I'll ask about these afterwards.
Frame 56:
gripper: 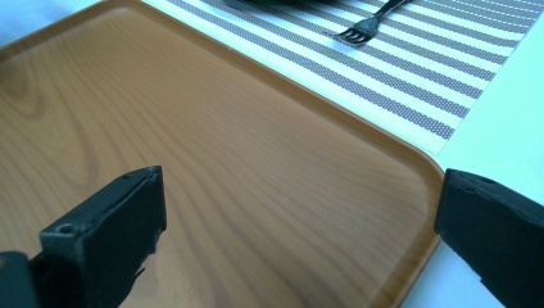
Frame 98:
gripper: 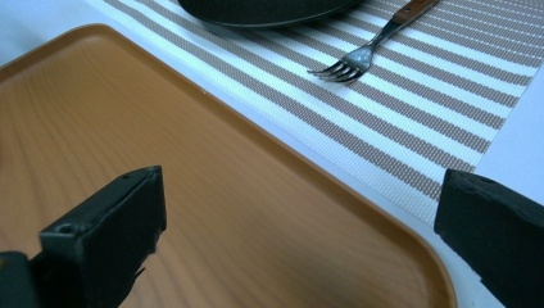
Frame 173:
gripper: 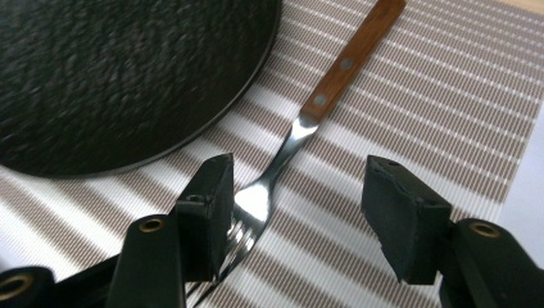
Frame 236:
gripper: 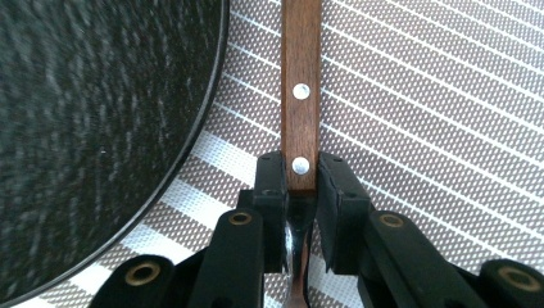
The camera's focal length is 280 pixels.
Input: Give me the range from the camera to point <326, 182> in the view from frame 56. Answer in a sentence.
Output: Point <326, 182> in the view from frame 56 is at a depth of 0.161 metres.
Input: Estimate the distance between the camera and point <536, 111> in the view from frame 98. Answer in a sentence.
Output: Judging by eye, point <536, 111> in the view from frame 98 is 0.177 metres from the camera.
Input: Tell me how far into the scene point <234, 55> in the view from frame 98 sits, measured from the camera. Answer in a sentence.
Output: In camera coordinates, point <234, 55> in the view from frame 98 has a depth of 0.246 metres.
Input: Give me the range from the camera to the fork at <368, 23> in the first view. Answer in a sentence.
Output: The estimated depth of the fork at <368, 23> in the first view from the camera is 0.248 metres.
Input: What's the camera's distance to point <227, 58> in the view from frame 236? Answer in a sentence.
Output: The z-distance from the camera to point <227, 58> in the view from frame 236 is 0.122 metres.
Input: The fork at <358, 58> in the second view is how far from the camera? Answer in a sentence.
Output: The fork at <358, 58> in the second view sits 0.221 metres from the camera.
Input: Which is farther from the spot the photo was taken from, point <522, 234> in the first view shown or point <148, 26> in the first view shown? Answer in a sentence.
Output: Comparing how far point <522, 234> in the first view shown and point <148, 26> in the first view shown are from the camera, the farther is point <148, 26> in the first view shown.
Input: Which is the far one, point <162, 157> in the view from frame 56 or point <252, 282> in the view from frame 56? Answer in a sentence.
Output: Depth comparison of point <162, 157> in the view from frame 56 and point <252, 282> in the view from frame 56: the farther is point <162, 157> in the view from frame 56.
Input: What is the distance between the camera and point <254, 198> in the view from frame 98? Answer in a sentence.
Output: The depth of point <254, 198> in the view from frame 98 is 0.164 metres.
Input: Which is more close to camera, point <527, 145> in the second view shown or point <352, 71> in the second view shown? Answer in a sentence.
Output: When point <527, 145> in the second view shown and point <352, 71> in the second view shown are compared by distance to the camera, the closer is point <527, 145> in the second view shown.
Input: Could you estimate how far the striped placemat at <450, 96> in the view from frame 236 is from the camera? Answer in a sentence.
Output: In camera coordinates, the striped placemat at <450, 96> in the view from frame 236 has a depth of 0.117 metres.
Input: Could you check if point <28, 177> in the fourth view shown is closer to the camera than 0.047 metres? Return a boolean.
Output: False
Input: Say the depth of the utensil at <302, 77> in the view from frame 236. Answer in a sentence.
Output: Judging by eye, the utensil at <302, 77> in the view from frame 236 is 0.087 metres from the camera.
